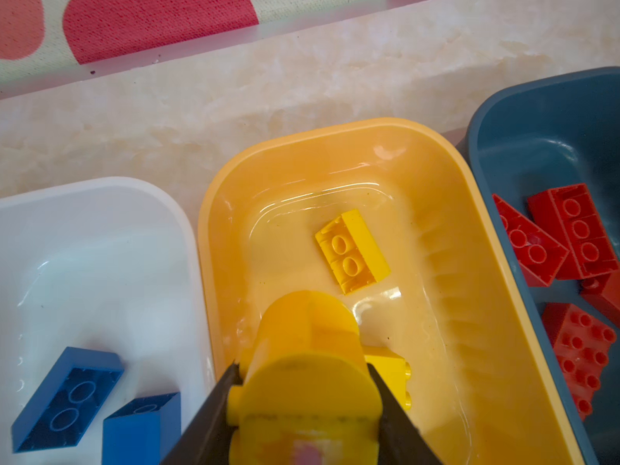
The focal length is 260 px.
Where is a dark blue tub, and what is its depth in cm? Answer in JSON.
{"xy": [588, 126], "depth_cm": 21.0}
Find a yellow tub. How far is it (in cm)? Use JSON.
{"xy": [443, 312], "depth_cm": 19.5}
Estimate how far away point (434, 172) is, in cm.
17.2
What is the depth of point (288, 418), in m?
0.071
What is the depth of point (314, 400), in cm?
7.1
